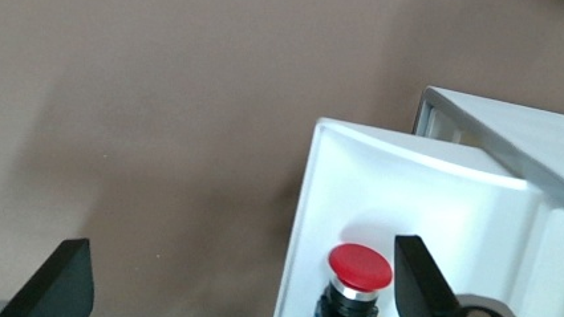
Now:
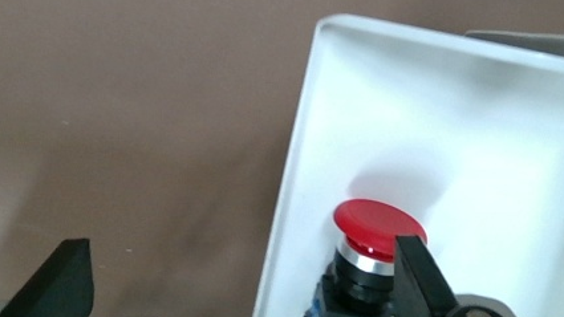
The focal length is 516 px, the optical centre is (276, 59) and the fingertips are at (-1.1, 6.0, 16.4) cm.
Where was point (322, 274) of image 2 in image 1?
[321, 295]
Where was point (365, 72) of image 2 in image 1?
[352, 154]
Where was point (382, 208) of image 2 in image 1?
[363, 251]
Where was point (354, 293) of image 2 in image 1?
[342, 312]
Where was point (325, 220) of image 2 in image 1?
[322, 259]
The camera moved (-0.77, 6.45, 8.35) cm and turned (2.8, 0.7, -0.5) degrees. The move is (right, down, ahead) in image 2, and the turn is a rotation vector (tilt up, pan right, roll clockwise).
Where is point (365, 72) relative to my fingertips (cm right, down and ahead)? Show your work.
In image 1: (352, 154)
Lens distortion: small
Corrected for the turn = (352, 154) rotated by (-2.8, -0.7, 0.5) degrees = (345, 181)
Parallax in y = 181 - 72 = 109 px
Pixels from centre = 181 - 59 = 122 px
Depth = (focal length · move down - pixels from centre · move ahead) / parallax = (516 · 6.45 - 122 · 8.35) / 109 = (3328.2 - 1018.7) / 109 = 2309.5 / 109 = 21.2 cm
Right of the camera = (x - centre x) · depth / focal length = (365 - 276) · 21.2 / 516 = 3.7 cm
Down from the camera = (y - centre y) · depth / focal length = (72 - 59) · 21.2 / 516 = 0.5 cm
Offset = (right, down, depth) - fingertips = (3.7, 0.5, 21.2) - (-1.1, 6.0, 16.4) = (4.8, -5.5, 4.8) cm
Between the fingers? no
